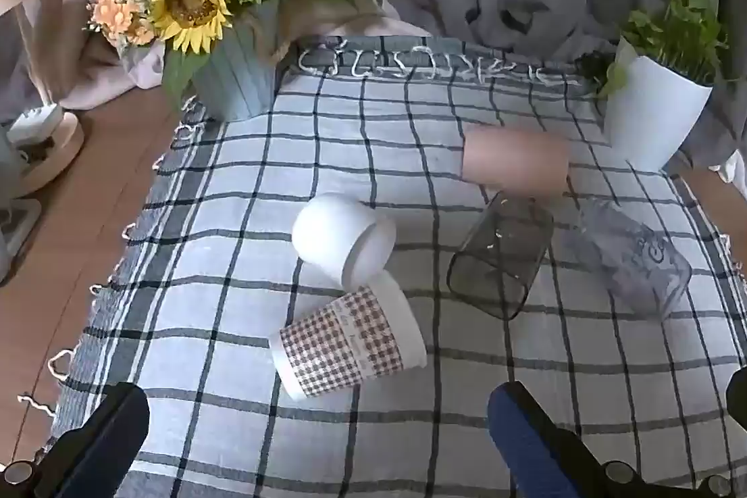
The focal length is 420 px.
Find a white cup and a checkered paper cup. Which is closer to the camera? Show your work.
White cup: at (340, 234), depth ≈ 30.6 cm
Checkered paper cup: at (365, 334), depth ≈ 25.7 cm
Comparison: 25.7 < 30.6
Closer: checkered paper cup
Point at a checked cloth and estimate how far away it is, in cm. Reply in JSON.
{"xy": [388, 471], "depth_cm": 25.7}
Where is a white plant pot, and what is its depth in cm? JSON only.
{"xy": [651, 115], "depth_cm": 35.9}
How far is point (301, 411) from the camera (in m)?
0.289
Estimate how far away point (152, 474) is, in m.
0.263
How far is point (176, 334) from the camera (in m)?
0.334
